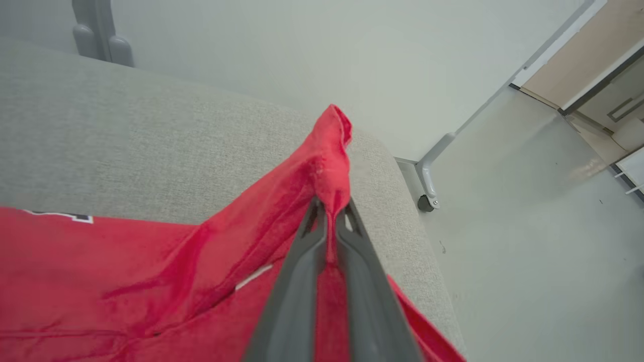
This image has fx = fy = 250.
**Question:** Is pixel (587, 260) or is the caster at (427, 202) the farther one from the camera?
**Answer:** Pixel (587, 260).

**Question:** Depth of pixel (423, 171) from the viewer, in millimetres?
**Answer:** 936 mm.

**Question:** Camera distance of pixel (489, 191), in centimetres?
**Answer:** 114.3 cm.

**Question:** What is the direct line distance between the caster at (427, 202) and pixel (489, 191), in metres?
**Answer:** 0.459 m.

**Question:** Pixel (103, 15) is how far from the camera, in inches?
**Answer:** 18.7 in.

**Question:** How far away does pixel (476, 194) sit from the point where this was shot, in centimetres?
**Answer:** 112.1 cm.

